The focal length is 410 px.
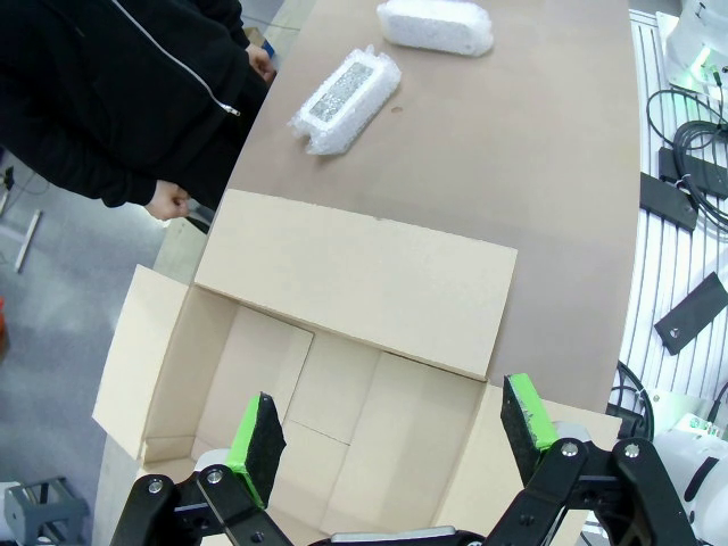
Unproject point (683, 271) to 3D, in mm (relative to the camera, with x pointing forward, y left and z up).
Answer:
(525, -518, 9)

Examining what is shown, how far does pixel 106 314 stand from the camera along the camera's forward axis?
1859mm

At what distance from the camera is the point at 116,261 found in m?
1.93

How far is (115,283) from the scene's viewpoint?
6.191 feet

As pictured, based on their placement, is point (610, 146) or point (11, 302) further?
point (11, 302)

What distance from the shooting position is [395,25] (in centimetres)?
55.1

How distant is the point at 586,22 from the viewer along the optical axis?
0.52m

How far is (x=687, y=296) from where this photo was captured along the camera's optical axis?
0.51m

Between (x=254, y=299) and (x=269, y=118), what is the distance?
1.163ft

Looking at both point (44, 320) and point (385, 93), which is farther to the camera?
point (44, 320)

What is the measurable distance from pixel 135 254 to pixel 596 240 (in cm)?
204.7

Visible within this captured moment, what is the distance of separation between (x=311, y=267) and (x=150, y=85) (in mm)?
461

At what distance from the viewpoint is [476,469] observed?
0.33m

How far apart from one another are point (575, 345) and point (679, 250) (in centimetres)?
31.7

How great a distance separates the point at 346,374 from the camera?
48.9 centimetres

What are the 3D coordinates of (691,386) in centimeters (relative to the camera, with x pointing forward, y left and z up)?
(47.6, -50.6, -16.9)

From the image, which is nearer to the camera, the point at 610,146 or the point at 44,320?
the point at 610,146

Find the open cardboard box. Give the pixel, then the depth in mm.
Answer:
[171, 375], 464 mm
